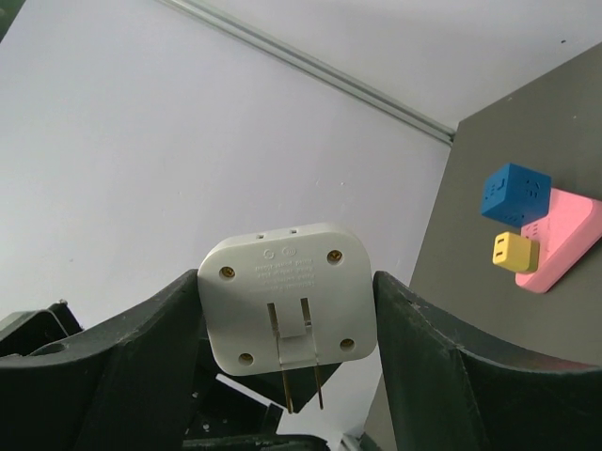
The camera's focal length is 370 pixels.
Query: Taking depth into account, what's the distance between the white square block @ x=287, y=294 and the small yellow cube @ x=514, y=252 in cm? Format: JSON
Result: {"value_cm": 41.0}
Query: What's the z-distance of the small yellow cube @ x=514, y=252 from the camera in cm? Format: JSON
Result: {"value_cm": 44.6}
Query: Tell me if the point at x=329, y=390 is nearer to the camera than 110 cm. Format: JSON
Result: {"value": true}
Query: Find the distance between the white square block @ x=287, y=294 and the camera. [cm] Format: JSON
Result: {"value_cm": 13.5}
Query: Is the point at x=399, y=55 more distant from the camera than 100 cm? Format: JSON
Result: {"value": false}
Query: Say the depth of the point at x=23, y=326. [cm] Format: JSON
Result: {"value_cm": 18.1}
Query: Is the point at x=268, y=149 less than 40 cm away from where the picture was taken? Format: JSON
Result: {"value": false}
